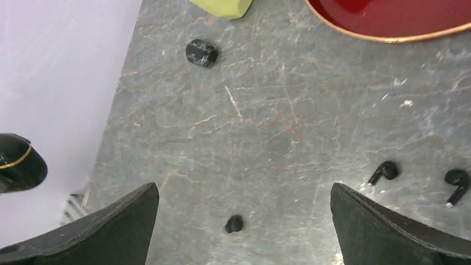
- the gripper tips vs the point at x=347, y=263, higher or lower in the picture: higher
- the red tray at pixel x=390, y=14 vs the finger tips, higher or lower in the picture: higher
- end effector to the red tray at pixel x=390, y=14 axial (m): 0.225
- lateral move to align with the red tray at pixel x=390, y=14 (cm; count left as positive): -15.1
